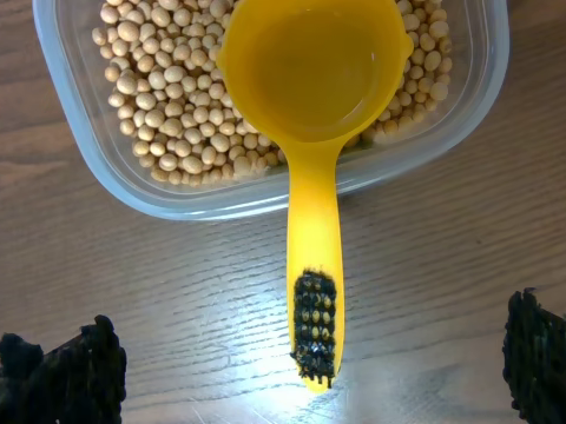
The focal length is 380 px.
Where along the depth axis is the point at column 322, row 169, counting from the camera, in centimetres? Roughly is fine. 14 cm
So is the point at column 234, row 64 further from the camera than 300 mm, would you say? No
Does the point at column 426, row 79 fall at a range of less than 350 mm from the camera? Yes
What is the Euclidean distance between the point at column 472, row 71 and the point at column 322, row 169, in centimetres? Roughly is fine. 7 cm
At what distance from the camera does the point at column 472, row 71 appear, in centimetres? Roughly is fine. 14 cm
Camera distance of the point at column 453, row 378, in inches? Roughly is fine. 9 in
